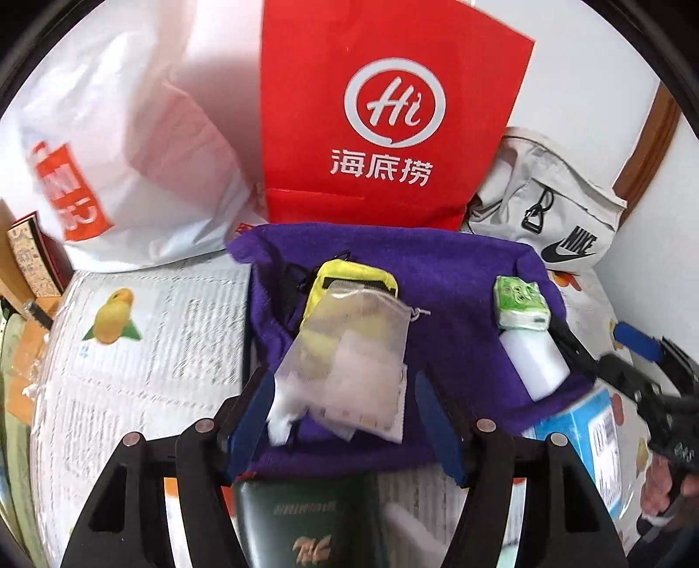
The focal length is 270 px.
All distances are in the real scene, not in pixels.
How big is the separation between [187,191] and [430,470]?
0.298 metres

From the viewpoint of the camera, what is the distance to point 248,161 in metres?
0.241

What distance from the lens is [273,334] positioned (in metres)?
0.201

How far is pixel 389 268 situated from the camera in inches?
10.67

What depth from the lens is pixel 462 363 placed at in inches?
8.93

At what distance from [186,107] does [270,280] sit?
163 mm

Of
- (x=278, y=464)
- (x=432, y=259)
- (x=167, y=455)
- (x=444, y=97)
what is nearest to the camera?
(x=167, y=455)

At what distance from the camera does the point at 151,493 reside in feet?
0.159

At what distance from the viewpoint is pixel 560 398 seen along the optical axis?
0.607 feet

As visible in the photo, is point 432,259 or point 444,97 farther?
point 432,259

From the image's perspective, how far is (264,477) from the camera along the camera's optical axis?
11.3cm

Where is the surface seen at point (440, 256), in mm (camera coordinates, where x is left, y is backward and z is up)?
(-106, -283, 53)

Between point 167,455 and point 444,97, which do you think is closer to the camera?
point 167,455

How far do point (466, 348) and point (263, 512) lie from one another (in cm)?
21.7

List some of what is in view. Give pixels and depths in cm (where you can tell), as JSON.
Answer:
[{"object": "purple cloth", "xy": [459, 280], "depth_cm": 28.0}, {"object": "mesh pouch", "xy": [345, 350]}]

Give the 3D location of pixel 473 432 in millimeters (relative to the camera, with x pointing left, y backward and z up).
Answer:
(-40, -70, -40)

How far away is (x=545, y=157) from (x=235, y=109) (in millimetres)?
369

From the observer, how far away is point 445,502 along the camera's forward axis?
0.525 ft
